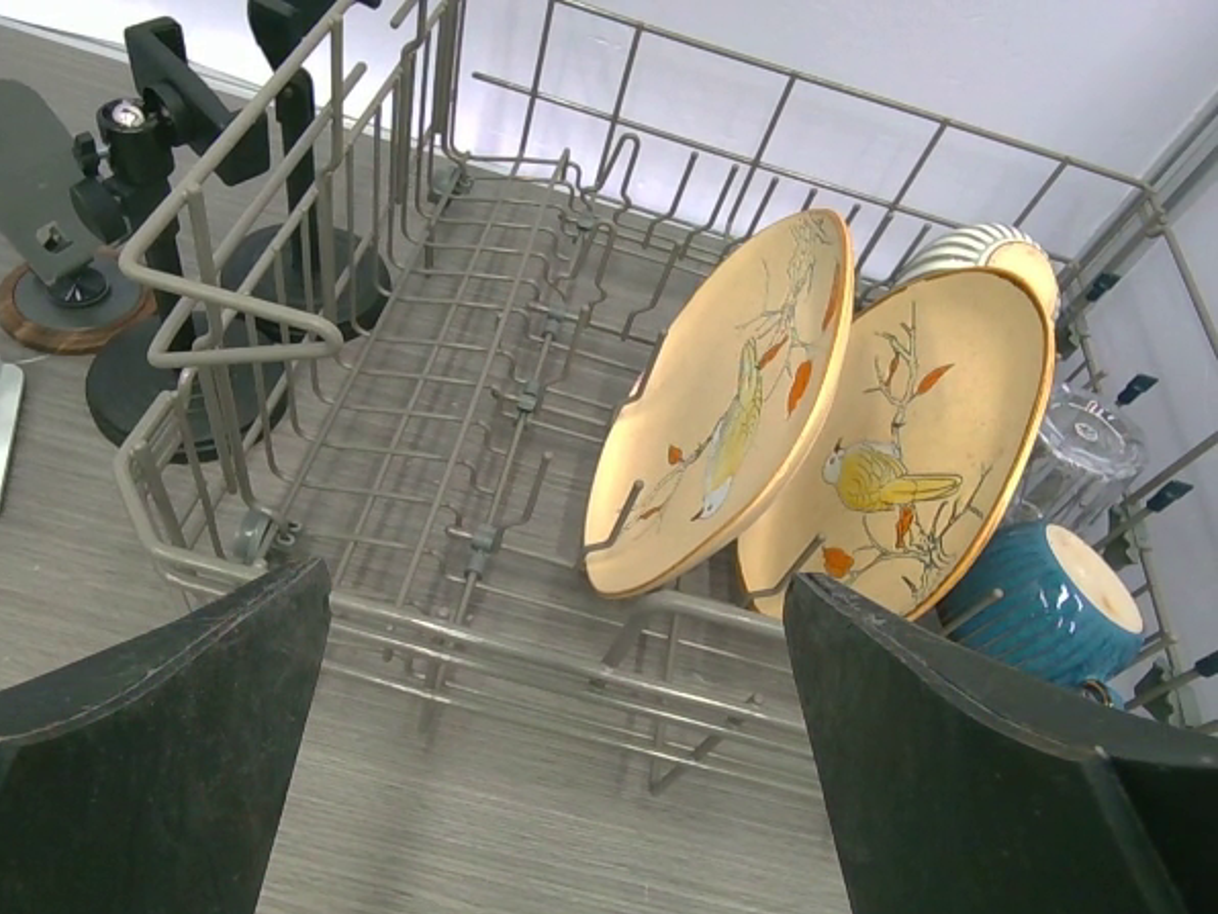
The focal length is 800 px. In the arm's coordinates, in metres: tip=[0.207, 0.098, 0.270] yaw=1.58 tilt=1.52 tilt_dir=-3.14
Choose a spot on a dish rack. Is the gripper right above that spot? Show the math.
Dish rack: at (381, 499)
Where the gripper would land: (454, 874)
Error right in the image ≈ -0.059 m
Error up in the image ≈ 0.195 m
Image right, in the arm's axes = (cos(yaw), sin(yaw)) = (cos(1.58), sin(1.58)) = (-0.009, 1.000)
Image up, in the arm's axes = (-sin(yaw), cos(yaw)) = (-1.000, -0.009)
Move = error right · image right + error up · image up = -0.059 · (-0.009, 1.000) + 0.195 · (-1.000, -0.009) = (-0.194, -0.061) m
New position = tip + move = (0.207, 0.098) + (-0.194, -0.061) = (0.013, 0.037) m
Length of the move = √((-0.194)² + (-0.061)²) = 0.203 m
Lined up (within 0.02 m)? 0.203 ≥ 0.02, so no
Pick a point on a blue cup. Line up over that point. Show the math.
Blue cup: at (1065, 624)
Where the gripper would land: (454, 874)
Error right in the image ≈ 0.259 m
Error up in the image ≈ 0.093 m
Image right, in the arm's axes = (cos(yaw), sin(yaw)) = (cos(1.58), sin(1.58)) = (-0.009, 1.000)
Image up, in the arm's axes = (-sin(yaw), cos(yaw)) = (-1.000, -0.009)
Move = error right · image right + error up · image up = 0.259 · (-0.009, 1.000) + 0.093 · (-1.000, -0.009) = (-0.095, 0.258) m
New position = tip + move = (0.207, 0.098) + (-0.095, 0.258) = (0.112, 0.356) m
Length of the move = √((-0.095)² + 0.258²) = 0.275 m
Lined up to begin with (within 0.02 m)? 0.275 ≥ 0.02, so no
